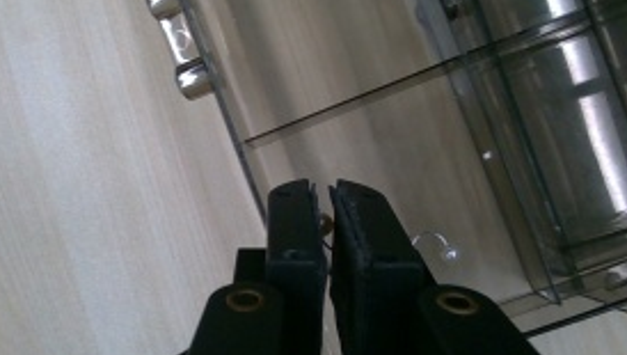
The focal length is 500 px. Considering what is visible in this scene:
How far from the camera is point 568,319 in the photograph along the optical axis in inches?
7.58

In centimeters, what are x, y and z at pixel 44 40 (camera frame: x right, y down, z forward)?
(-10.2, -5.2, 18.1)

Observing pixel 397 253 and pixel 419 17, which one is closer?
pixel 397 253

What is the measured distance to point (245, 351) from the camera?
0.196ft

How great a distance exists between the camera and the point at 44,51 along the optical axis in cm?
18.1

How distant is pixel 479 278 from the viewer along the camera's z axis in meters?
0.191

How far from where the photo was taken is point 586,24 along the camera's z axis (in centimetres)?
19.7

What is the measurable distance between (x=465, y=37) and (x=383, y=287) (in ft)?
0.479

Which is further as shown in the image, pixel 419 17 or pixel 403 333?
pixel 419 17

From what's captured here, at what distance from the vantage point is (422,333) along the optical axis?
68 millimetres

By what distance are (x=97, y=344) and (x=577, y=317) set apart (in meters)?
0.179

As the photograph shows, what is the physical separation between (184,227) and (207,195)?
1.5 centimetres

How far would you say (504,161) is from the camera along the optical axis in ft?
0.631

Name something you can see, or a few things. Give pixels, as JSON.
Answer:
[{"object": "small metal drawer handle", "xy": [175, 37]}]

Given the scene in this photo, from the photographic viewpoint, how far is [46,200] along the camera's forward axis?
0.587 feet

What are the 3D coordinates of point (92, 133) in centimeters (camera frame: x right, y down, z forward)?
(-8.3, -1.6, 18.2)
